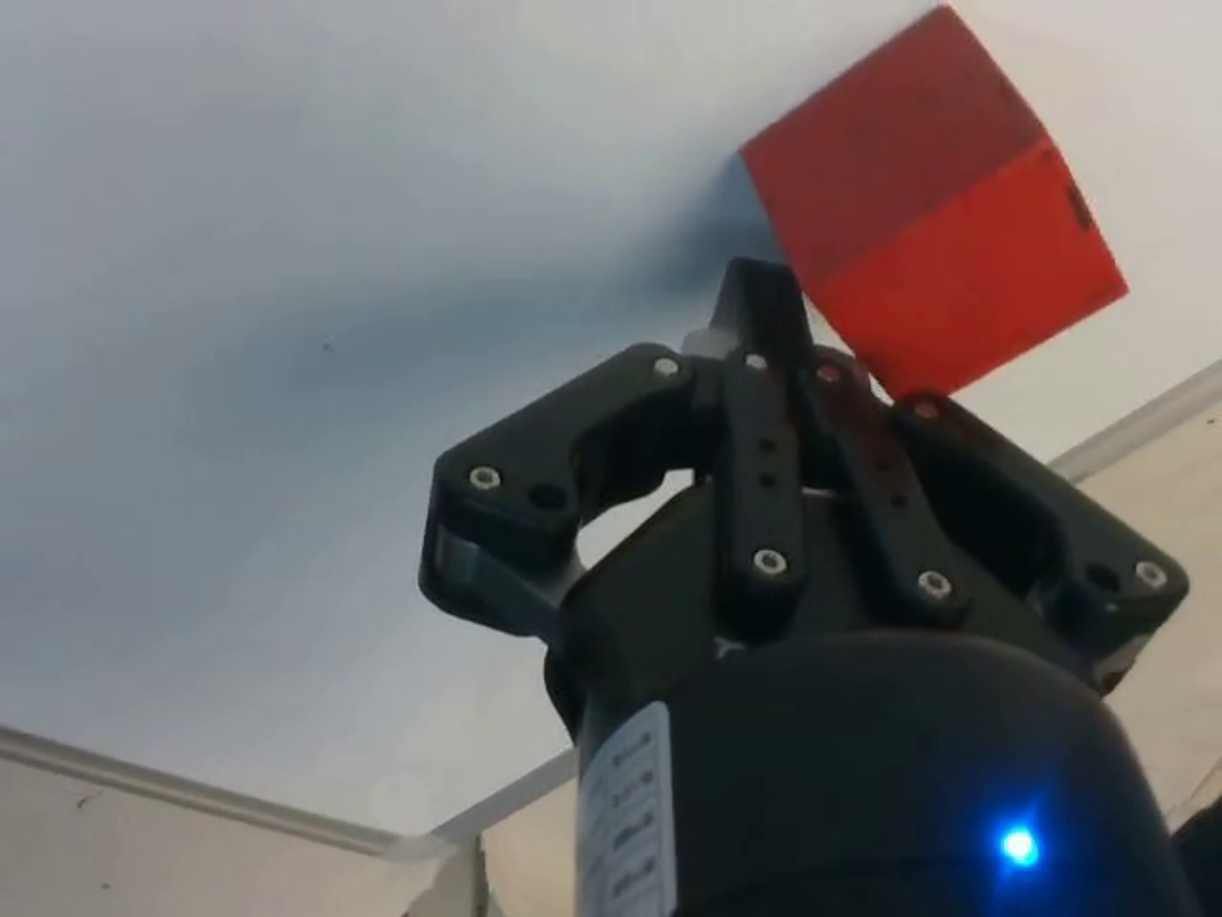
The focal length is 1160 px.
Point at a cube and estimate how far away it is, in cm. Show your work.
Location: (927, 203)
Edges: (810, 298), (1050, 138)
Apparent size = √((1050 − 810)² + (298 − 138)²) = 288 px
Physical size ≈ 5.1 cm
Depth = focal length × physical size / apparent size = 1160 × 5.1 / 288 = 20.5 cm
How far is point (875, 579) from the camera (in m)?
0.141
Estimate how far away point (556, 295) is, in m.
0.274
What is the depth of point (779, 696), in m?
0.113
